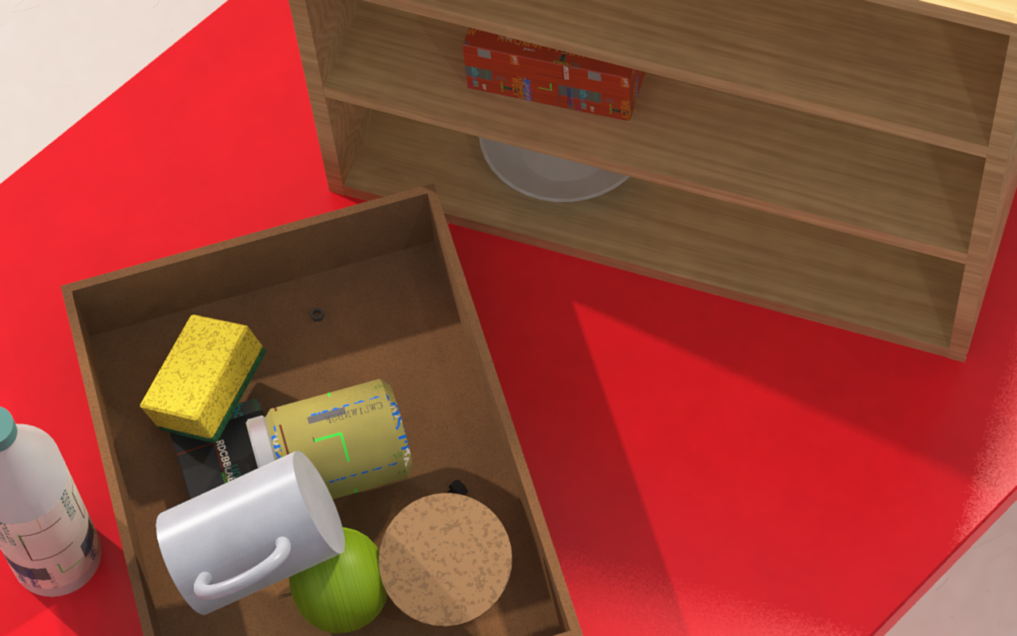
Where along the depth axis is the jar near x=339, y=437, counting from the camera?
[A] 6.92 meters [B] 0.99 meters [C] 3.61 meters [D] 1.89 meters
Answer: D
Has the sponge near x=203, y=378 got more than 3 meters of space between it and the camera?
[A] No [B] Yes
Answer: A
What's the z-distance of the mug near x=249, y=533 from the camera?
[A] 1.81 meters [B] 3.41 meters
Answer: A
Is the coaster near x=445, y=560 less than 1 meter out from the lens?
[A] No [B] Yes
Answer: A
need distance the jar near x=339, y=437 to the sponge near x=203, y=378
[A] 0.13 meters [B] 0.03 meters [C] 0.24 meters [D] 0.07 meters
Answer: A
